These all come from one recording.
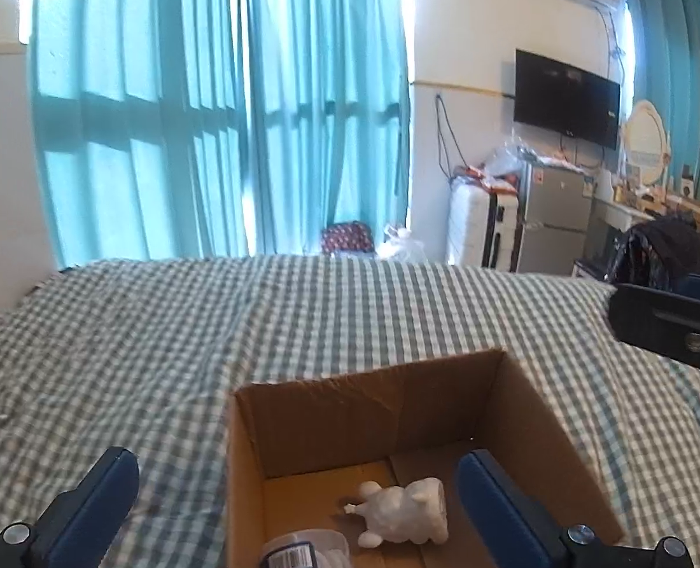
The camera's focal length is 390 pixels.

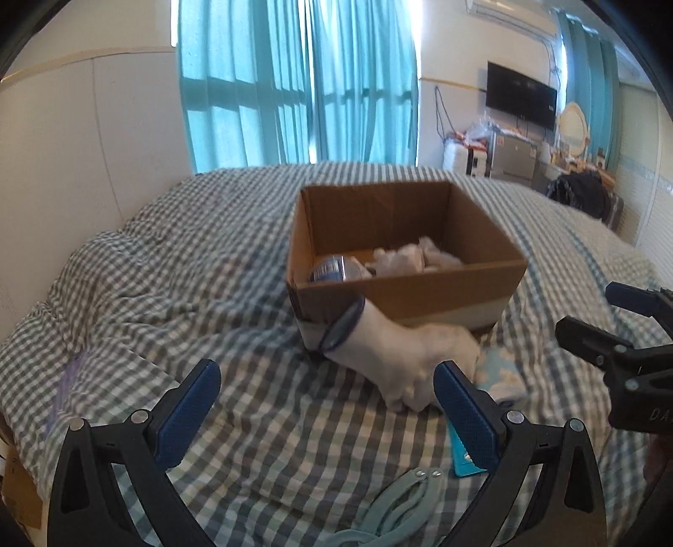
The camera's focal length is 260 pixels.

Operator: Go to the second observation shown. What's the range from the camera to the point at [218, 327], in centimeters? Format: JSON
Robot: {"result_cm": 27.8}
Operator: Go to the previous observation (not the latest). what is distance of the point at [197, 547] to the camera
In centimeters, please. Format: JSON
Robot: {"result_cm": 22.1}
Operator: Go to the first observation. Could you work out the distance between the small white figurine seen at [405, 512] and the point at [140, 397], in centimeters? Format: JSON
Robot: {"result_cm": 29.2}
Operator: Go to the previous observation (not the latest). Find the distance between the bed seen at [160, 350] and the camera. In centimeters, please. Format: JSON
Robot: {"result_cm": 43.9}
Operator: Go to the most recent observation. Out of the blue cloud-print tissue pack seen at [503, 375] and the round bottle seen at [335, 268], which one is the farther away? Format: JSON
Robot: {"result": "round bottle"}
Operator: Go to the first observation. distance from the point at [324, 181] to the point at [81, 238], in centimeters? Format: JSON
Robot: {"result_cm": 163.3}
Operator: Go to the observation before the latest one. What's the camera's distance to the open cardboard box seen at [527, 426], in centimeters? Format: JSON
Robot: {"result_cm": 26.3}
